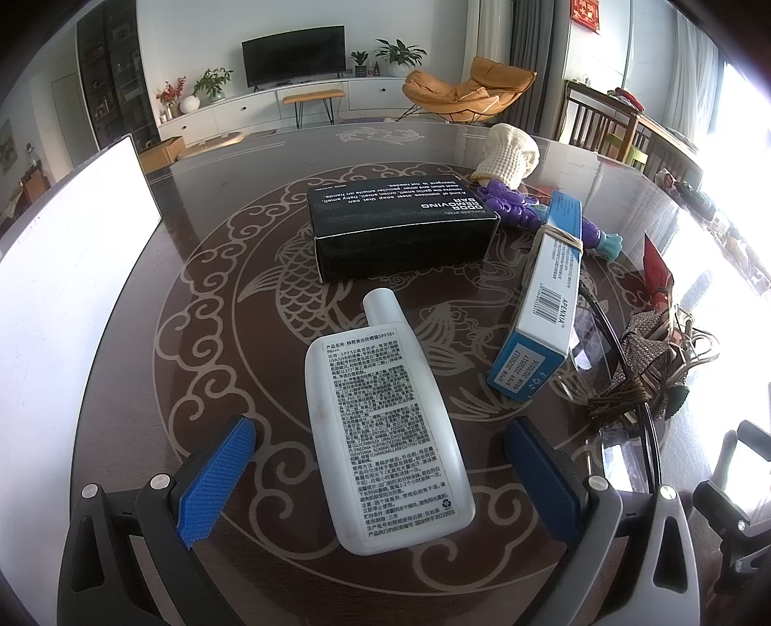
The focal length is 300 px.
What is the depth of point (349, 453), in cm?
9.7
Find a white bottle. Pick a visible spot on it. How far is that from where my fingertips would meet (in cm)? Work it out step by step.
Where the fingertips would meet: pixel (377, 411), depth ≈ 13.1 cm
White bottle: pixel (394, 479), depth ≈ 9.1 cm
Forward = object depth - fingertip depth = 9.1 - 13.1 = -4.0 cm
Right of the fingertips ≈ 0.6 cm
Down from the fingertips ≈ 1.4 cm
Total distance = sqrt(forward^2 + right^2 + down^2) = sqrt((-4.0)^2 + 0.6^2 + 1.4^2) = 4.3 cm
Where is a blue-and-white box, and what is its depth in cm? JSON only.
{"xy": [536, 346], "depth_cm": 9.6}
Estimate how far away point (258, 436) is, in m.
0.117
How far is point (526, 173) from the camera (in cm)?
25.5
